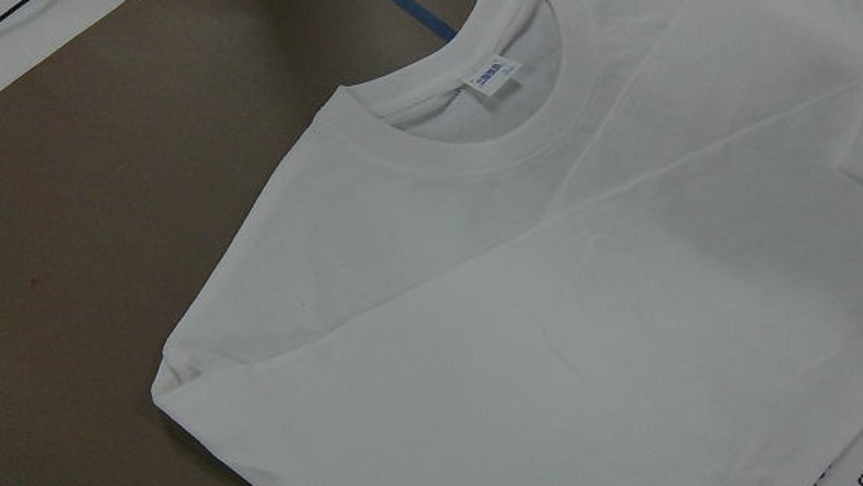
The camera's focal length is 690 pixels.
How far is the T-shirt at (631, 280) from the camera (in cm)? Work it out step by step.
Real span: about 31.9 cm
Opposite edges: (397, 72), (831, 457)
Span in pixels = sqrt((831 - 397)^2 + (457 - 72)^2) = 580 px
Distance = focal length * real span / span in pixels = 690 * 31.9 / 580 = 38.0 cm
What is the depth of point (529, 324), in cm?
36.7
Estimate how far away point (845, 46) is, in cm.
43.8
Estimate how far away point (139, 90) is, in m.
0.42
